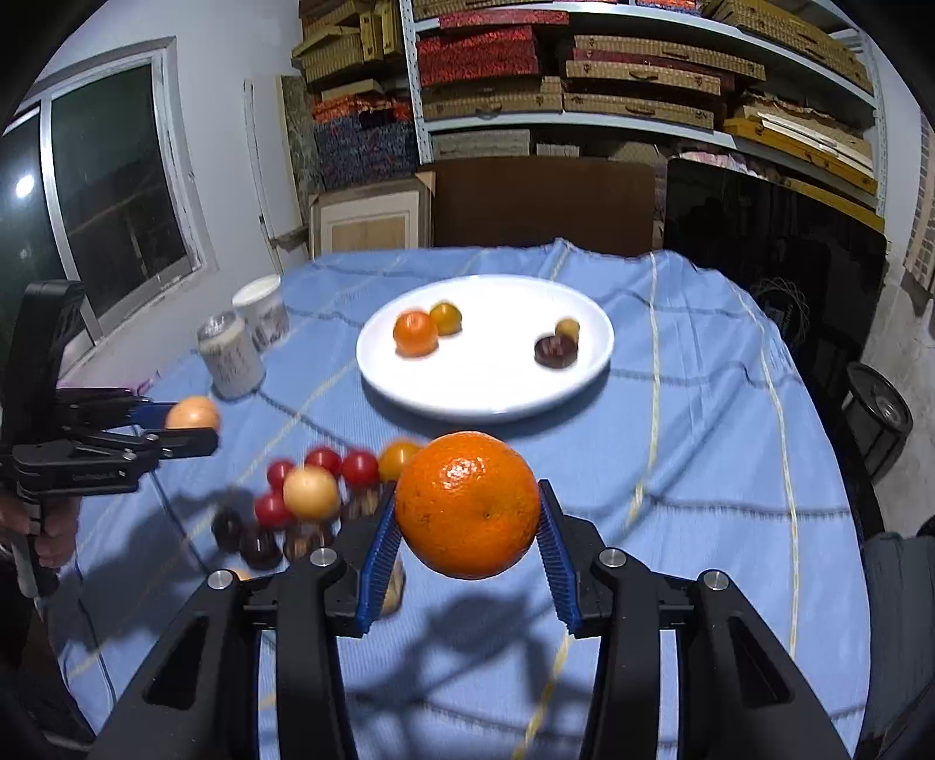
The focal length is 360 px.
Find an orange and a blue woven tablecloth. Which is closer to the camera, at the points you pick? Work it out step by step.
Orange: pixel (468, 504), depth ~ 9.2 cm
Blue woven tablecloth: pixel (702, 421), depth ~ 24.3 cm
Comparison: 9.2 < 24.3
Closer: orange
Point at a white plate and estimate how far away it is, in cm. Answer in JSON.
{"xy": [485, 386], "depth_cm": 32.7}
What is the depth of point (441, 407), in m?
0.267
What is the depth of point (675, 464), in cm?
22.1
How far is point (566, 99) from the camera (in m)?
0.880
